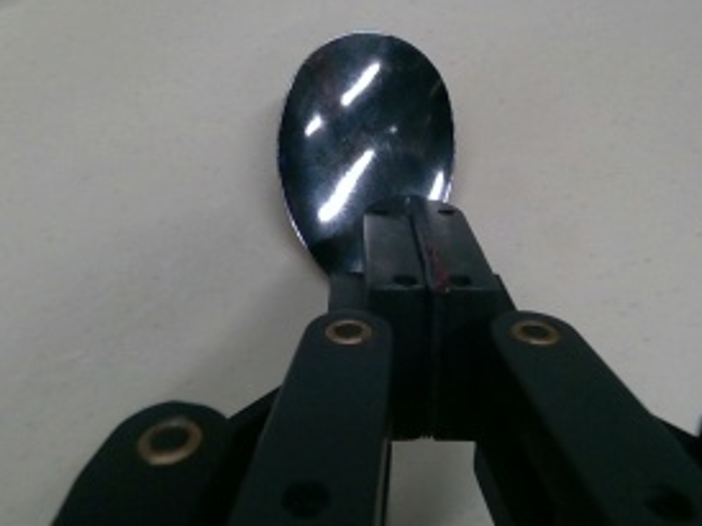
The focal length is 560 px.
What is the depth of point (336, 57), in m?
0.101
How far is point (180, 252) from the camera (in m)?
0.114
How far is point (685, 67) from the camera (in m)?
0.145
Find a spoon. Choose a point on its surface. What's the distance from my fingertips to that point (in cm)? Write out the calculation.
Where the fingertips would meet: at (401, 255), depth ≈ 11.4 cm
Spoon: at (367, 142), depth ≈ 10.0 cm
Forward = object depth - fingertip depth = 10.0 - 11.4 = -1.4 cm
Right of the fingertips ≈ -0.7 cm
Down from the fingertips ≈ -2.1 cm
Distance = √(forward² + right² + down²) = √((-1.4)² + (-0.7)² + (-2.1)²) = 2.6 cm
